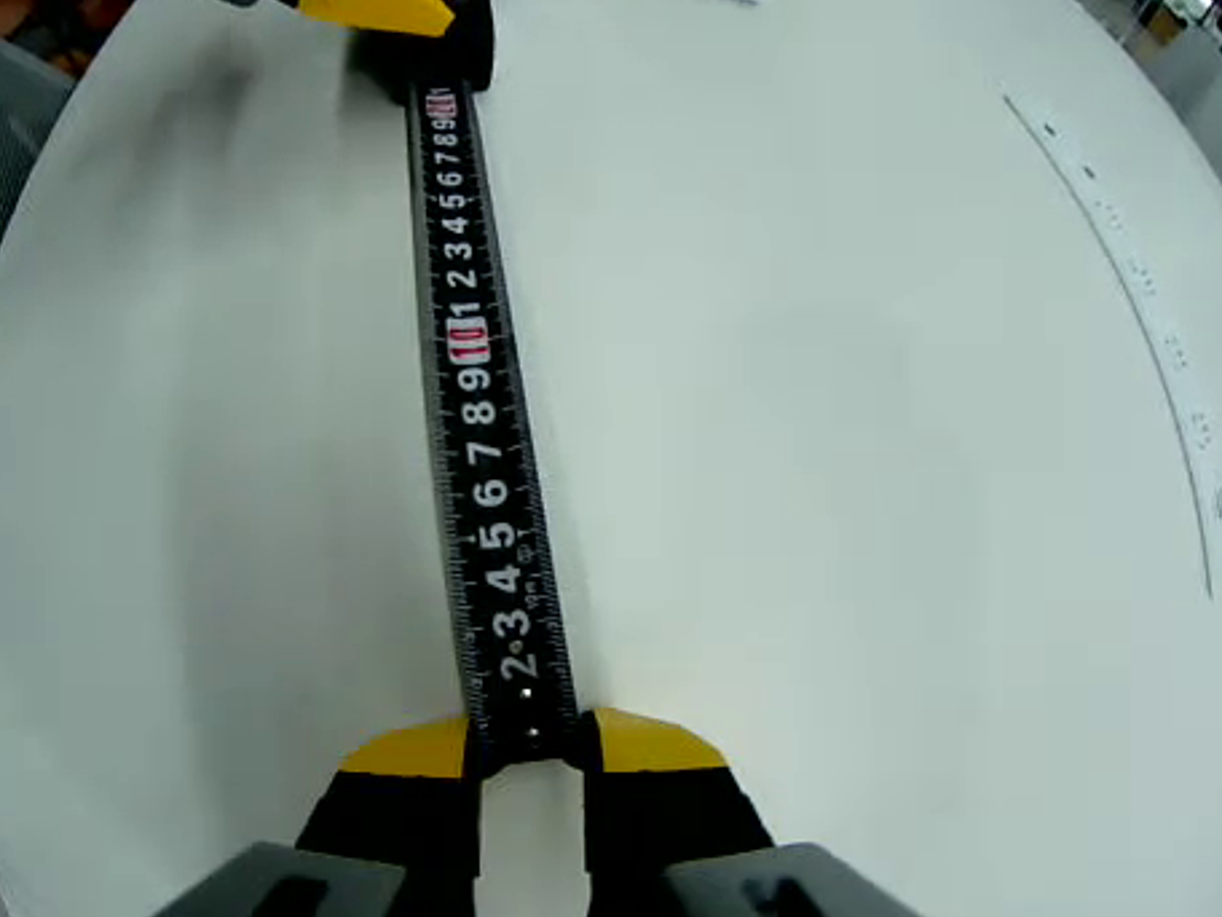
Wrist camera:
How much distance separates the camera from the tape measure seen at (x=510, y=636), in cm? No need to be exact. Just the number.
11
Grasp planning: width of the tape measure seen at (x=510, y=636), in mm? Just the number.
22
